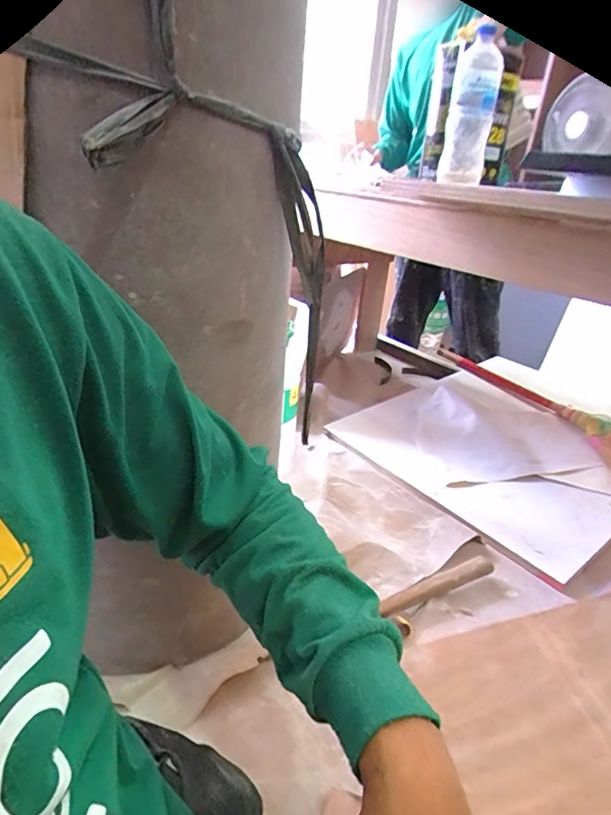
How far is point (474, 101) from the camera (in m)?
0.821
